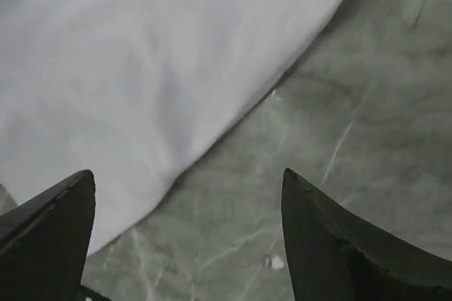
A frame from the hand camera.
How far would the fingers have to move in a straight line to touch the white cloth at (x=69, y=9)?
Answer: 138 mm
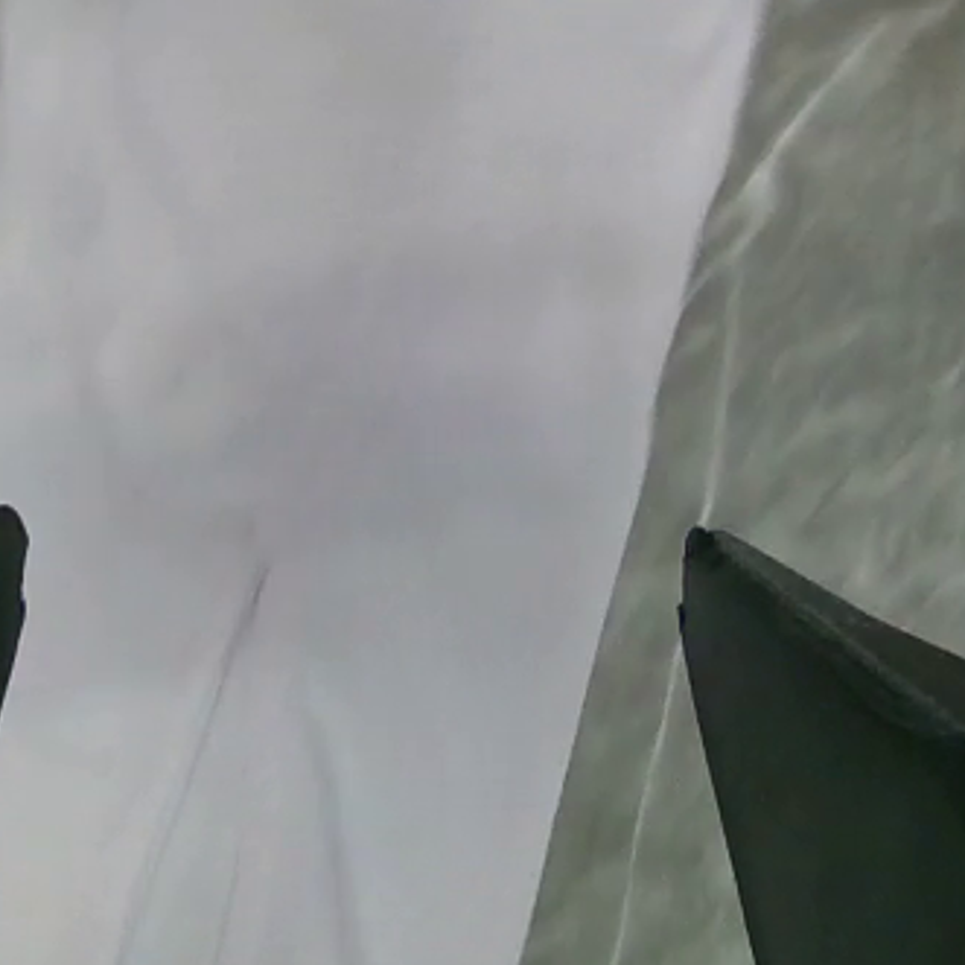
How far would the fingers have to move in a straight line to touch the white cloth at (x=304, y=287)?
Answer: 187 mm
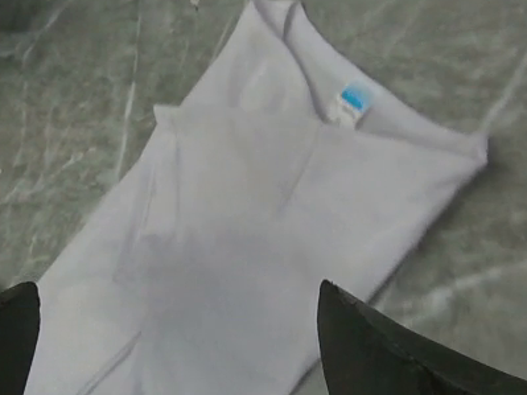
How far would the fingers have to move in a straight line to touch the white cloth at (x=178, y=309)?
Answer: 256 mm
